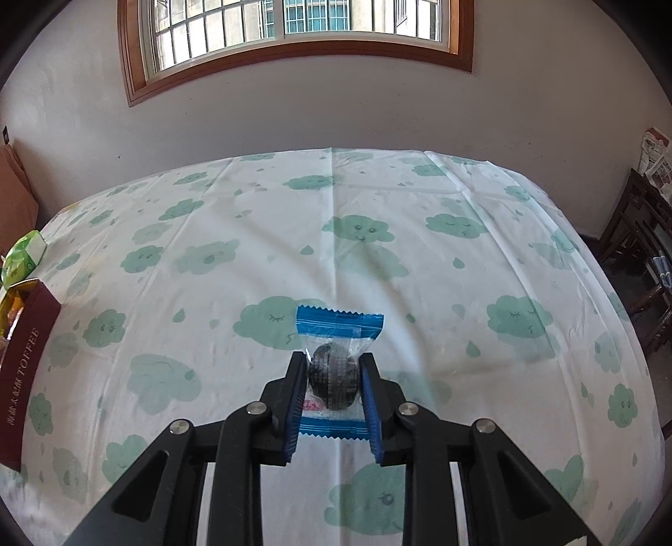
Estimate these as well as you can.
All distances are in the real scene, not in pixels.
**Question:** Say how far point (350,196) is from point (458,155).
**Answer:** 98.8 centimeters

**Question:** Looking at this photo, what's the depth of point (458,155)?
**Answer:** 94.0 centimeters

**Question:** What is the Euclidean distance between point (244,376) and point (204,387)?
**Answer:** 2.9 centimeters

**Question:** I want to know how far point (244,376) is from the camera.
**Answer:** 14.8 centimeters

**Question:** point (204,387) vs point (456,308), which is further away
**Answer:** point (456,308)

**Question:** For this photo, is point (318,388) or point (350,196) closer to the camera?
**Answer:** point (318,388)

